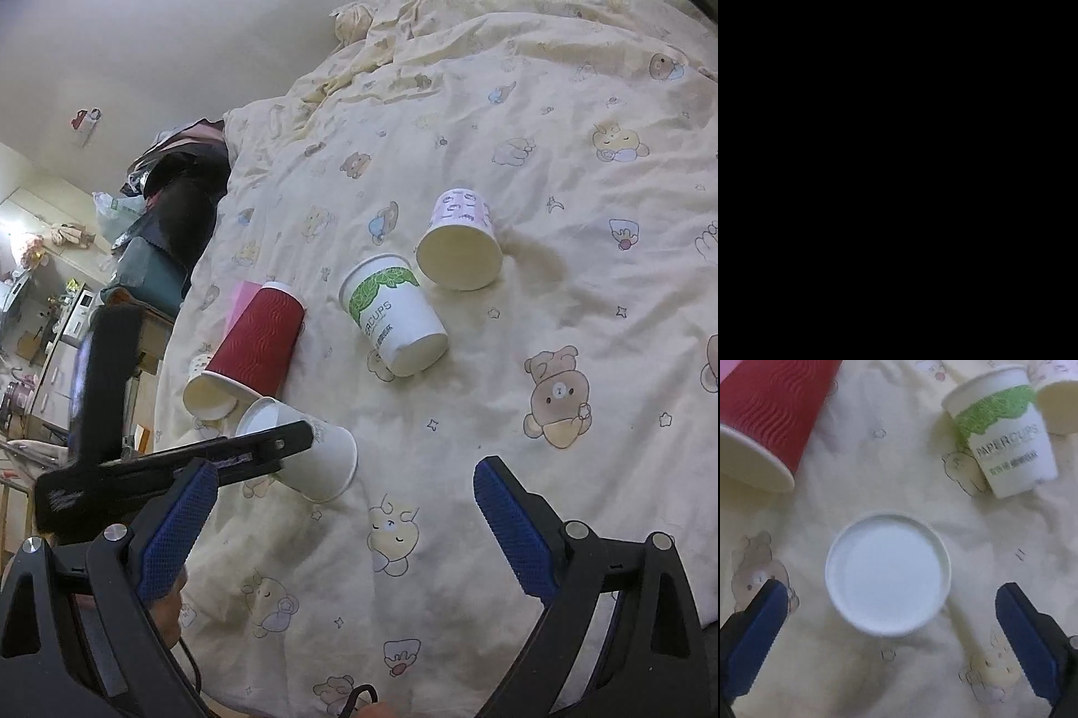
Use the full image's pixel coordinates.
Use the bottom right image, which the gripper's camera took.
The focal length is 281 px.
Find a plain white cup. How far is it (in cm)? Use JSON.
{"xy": [888, 572], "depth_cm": 11.5}
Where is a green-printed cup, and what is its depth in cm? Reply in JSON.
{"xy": [1003, 430], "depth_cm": 16.6}
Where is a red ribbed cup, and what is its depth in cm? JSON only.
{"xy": [766, 399], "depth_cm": 14.0}
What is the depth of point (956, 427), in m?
0.201
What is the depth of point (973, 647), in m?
0.169
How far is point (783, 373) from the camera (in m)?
0.151
